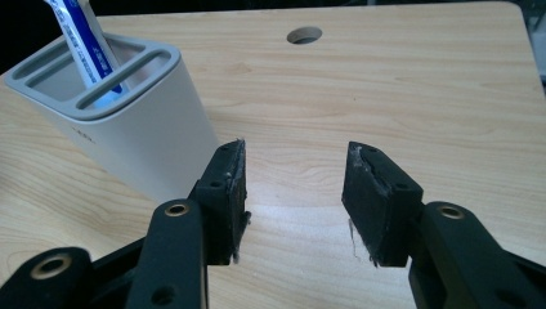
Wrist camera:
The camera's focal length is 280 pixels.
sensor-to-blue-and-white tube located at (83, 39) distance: 19 centimetres.
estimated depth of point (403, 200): 7 centimetres.
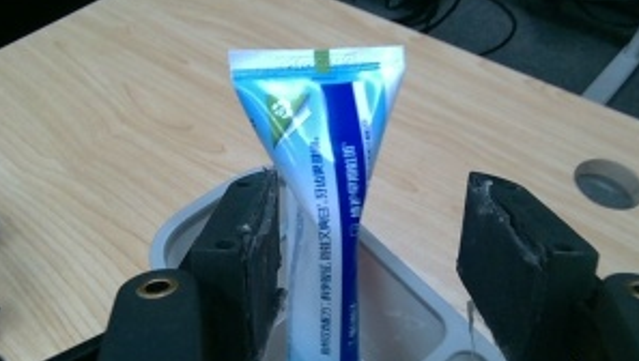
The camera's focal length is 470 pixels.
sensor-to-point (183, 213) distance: 20 centimetres.
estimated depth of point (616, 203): 33 centimetres.
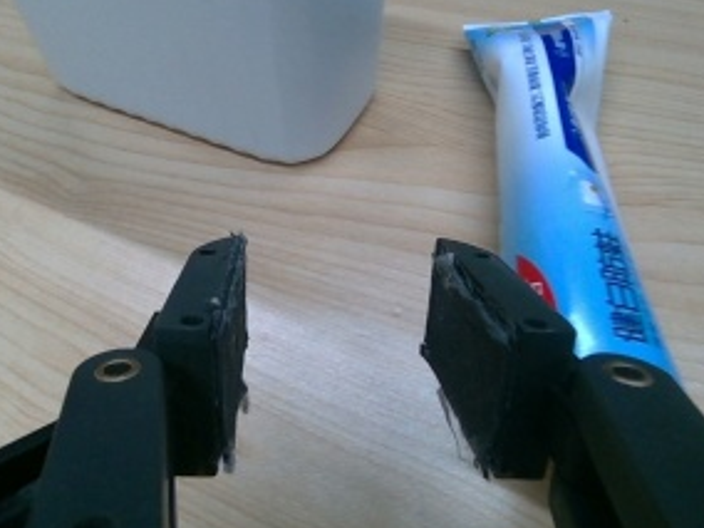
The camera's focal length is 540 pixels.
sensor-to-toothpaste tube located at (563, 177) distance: 15 centimetres.
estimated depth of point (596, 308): 13 centimetres.
